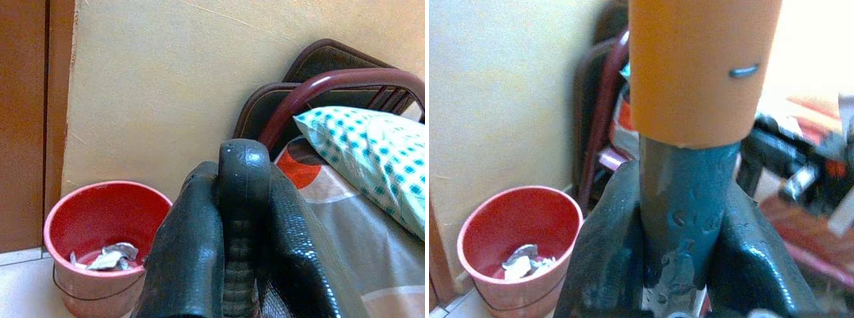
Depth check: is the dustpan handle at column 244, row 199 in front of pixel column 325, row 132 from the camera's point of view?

yes

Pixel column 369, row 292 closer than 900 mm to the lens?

yes

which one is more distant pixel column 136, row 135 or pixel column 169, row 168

pixel column 169, row 168

